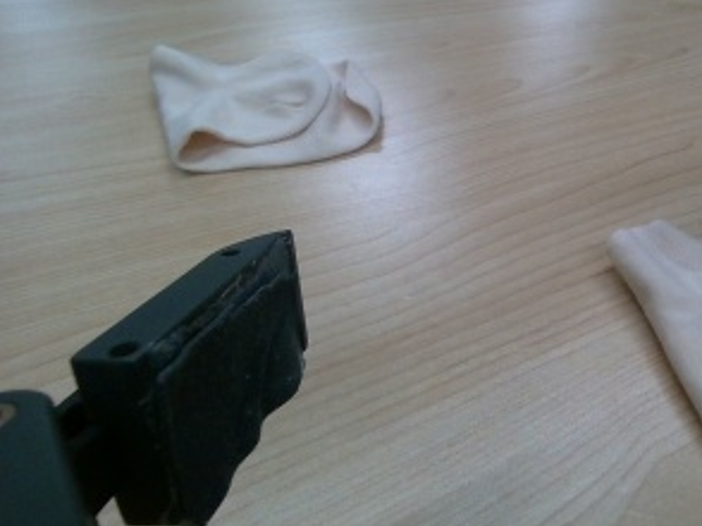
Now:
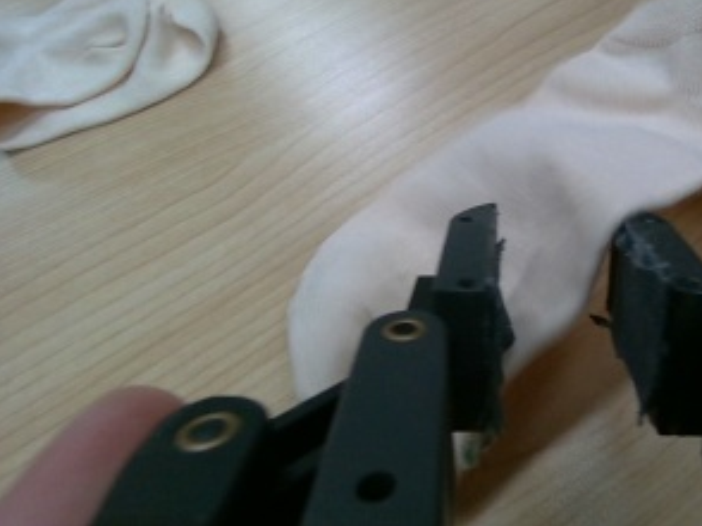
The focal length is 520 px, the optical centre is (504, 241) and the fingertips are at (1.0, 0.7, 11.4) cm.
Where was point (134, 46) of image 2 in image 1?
[315, 110]
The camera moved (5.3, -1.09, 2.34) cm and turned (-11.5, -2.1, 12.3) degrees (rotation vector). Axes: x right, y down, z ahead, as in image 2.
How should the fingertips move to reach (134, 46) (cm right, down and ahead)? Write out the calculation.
In image 1: (315, 110)
Lens distortion: small
With the camera's turn undone = (315, 110) rotated by (11.5, 2.1, -12.3) degrees = (288, 40)
Parallax in x = 288 - 134 = 154 px
Pixels from centre = 288 - 504 = -216 px
Depth = (focal length × move right - pixels from centre × move ahead) / parallax = (520 × 5.3 - (-216) × 2.34) / 154 = (2756 - (-505.44)) / 154 = 3261.44 / 154 = 21.2 cm
Right of the camera ≈ -15.2 cm
Down from the camera ≈ -8.1 cm
Offset = (right, down, depth) - fingertips = (-15.2, -8.1, 21.2) - (1.0, 0.7, 11.4) = (-16.2, -8.8, 9.8) cm
Would closing now pinch that exact spot? no
